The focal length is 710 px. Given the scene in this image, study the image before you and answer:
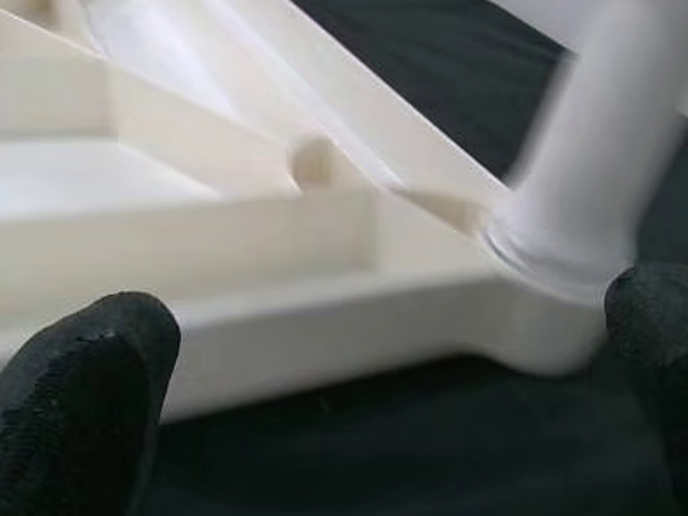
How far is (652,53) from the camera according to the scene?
0.712ft

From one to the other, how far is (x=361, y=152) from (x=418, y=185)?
39mm

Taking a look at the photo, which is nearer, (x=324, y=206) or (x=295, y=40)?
(x=324, y=206)

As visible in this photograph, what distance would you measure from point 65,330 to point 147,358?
0.011 metres

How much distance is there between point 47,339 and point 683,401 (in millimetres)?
72

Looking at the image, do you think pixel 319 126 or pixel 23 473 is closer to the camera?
pixel 23 473

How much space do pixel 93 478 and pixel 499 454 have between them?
18.2 cm

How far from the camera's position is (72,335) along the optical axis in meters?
0.080

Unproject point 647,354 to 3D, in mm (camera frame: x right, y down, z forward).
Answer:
(38, 12, 89)

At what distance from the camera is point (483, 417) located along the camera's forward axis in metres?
0.244

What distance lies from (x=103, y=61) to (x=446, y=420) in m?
0.232

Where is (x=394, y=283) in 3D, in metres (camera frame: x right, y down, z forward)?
(0.017, 0.008, 0.240)

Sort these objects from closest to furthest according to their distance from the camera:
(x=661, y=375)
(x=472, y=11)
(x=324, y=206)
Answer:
(x=661, y=375) < (x=324, y=206) < (x=472, y=11)

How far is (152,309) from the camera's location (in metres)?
0.095

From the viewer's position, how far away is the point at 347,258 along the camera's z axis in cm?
28.1

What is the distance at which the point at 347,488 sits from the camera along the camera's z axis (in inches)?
8.19

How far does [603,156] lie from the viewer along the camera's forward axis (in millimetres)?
237

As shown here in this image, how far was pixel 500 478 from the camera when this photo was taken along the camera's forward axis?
0.741 ft

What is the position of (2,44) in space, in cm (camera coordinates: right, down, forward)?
(-17.7, -11.1, 36.0)

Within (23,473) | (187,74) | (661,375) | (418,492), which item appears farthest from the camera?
(187,74)

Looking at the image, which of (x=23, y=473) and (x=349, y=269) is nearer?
(x=23, y=473)

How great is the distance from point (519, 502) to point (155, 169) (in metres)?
0.213

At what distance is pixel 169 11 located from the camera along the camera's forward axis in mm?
464
